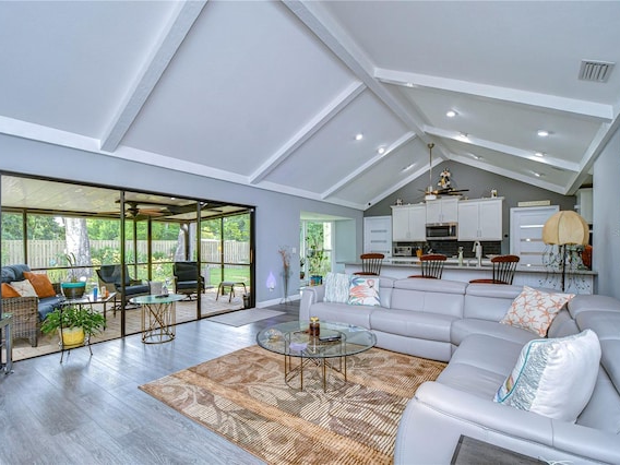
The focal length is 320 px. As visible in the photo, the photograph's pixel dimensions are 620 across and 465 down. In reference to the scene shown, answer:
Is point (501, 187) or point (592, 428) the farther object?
point (501, 187)

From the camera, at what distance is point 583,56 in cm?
245

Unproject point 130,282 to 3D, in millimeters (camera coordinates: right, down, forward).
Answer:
(-3204, 884, 5538)

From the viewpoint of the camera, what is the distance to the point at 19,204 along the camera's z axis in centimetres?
356

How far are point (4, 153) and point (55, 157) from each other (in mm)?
437

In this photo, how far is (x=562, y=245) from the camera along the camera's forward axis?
370 centimetres

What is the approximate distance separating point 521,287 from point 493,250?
4.96 metres

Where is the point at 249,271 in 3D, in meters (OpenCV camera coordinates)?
(-1.21, 0.77, 6.26)

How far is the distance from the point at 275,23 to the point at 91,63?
1868mm

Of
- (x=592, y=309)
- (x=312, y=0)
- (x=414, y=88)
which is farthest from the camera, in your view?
(x=414, y=88)

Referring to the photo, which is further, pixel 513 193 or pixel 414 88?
pixel 513 193

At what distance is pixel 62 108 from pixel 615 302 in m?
5.56

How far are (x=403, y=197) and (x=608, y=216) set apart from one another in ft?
19.1

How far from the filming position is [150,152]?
4.51 meters

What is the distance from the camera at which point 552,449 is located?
1.15 metres

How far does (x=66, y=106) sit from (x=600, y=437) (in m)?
4.77

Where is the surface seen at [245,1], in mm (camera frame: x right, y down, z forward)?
(-612, -2166, 2942)

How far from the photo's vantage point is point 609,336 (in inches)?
69.9

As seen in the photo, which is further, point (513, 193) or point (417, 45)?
point (513, 193)

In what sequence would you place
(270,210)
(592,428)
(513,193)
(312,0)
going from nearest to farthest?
1. (592,428)
2. (312,0)
3. (270,210)
4. (513,193)

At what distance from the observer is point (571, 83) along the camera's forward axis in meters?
2.87

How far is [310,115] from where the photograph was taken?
16.2 ft

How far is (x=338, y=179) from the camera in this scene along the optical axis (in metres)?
7.54
